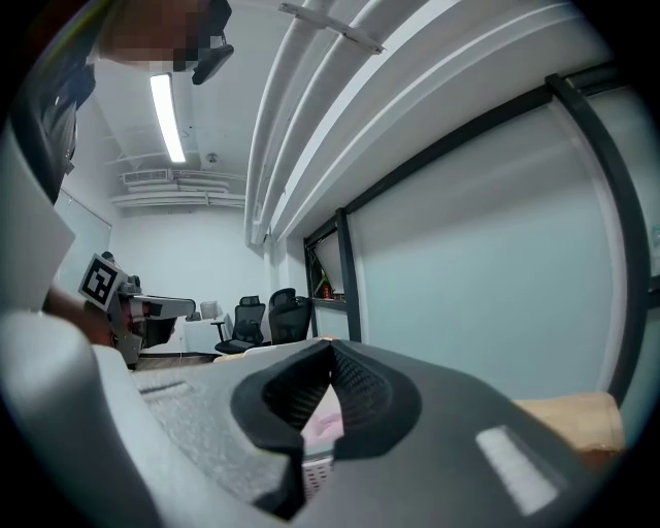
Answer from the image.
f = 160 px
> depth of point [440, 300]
75.7 centimeters.
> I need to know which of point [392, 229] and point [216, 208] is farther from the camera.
Point [216, 208].
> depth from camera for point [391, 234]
105.7 centimeters.
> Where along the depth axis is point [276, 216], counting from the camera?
211.9 centimeters.
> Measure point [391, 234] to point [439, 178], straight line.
48.0 centimeters.
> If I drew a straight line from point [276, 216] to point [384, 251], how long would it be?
164.6 centimeters.
